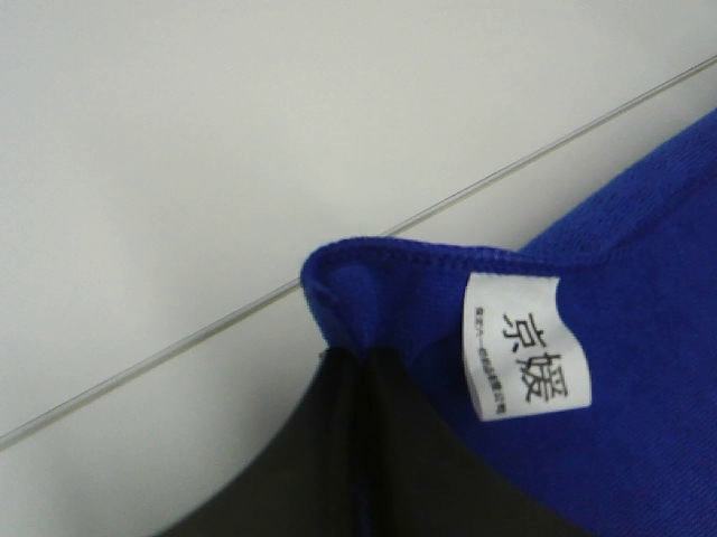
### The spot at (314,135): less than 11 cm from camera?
No.

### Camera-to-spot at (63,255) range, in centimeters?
21.3

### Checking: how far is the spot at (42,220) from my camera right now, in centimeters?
22.1

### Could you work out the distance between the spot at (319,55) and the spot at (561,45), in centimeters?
12.2

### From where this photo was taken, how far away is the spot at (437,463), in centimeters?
7.5

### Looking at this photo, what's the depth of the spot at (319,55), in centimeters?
27.4

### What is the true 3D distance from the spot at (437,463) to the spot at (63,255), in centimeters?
18.7

